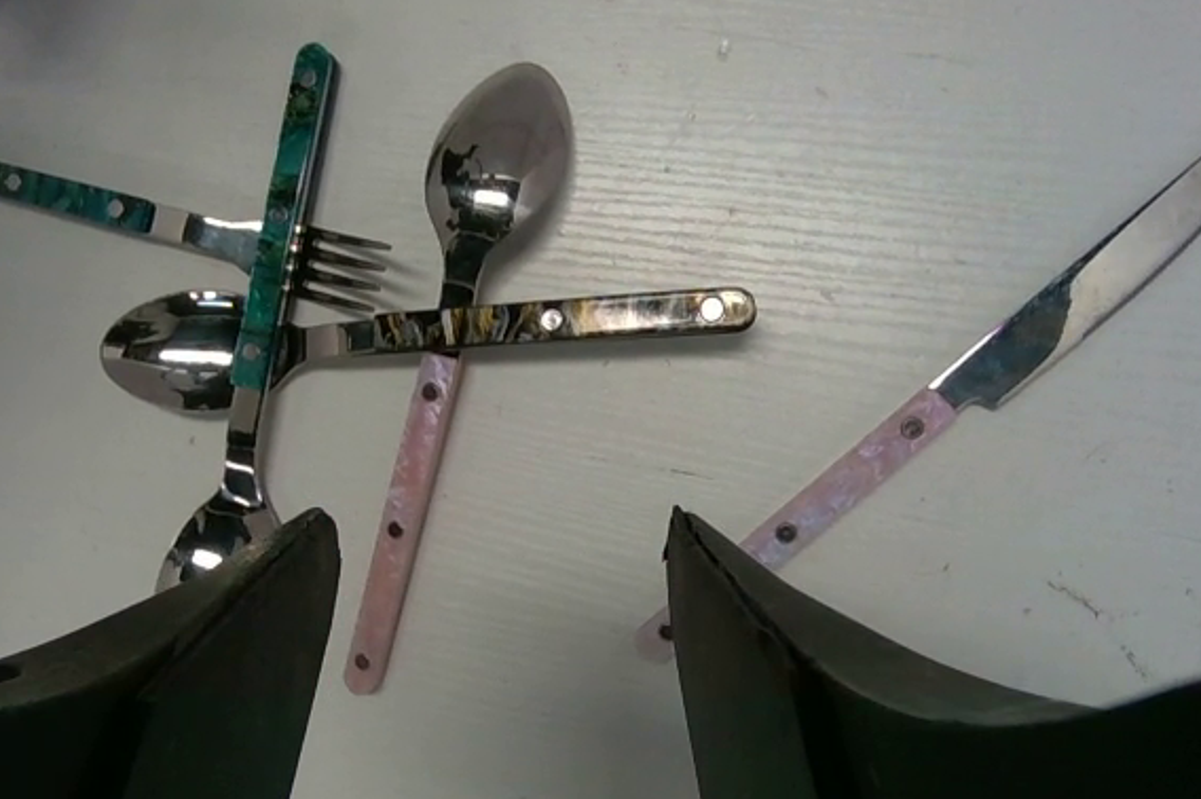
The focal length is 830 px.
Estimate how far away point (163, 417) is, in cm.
29.5
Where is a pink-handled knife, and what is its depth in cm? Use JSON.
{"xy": [1077, 301], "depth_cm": 22.7}
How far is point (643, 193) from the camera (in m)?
0.255
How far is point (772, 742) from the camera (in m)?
0.087
